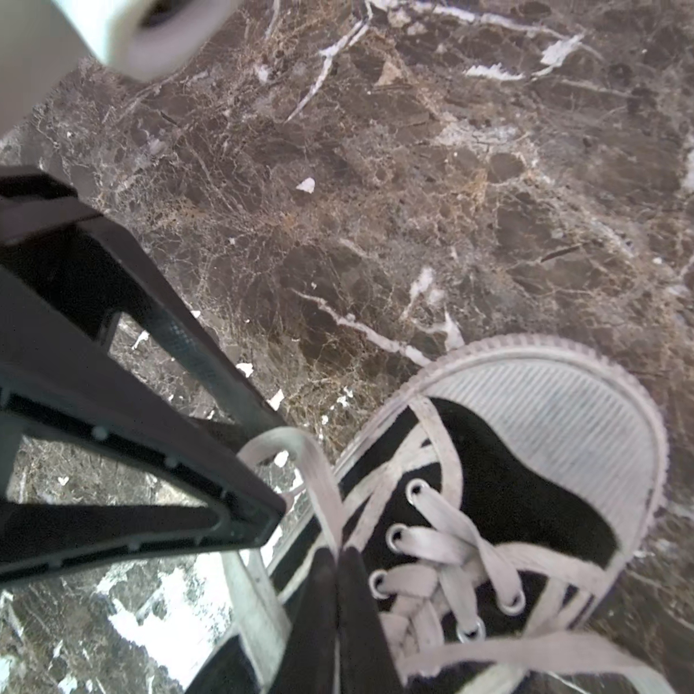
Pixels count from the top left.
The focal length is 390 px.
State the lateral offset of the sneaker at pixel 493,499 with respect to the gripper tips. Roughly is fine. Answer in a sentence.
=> Measured sideways from the fingers, the position of the sneaker at pixel 493,499 is 5 centimetres to the right.
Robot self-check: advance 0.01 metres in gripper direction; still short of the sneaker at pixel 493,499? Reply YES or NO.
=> YES.
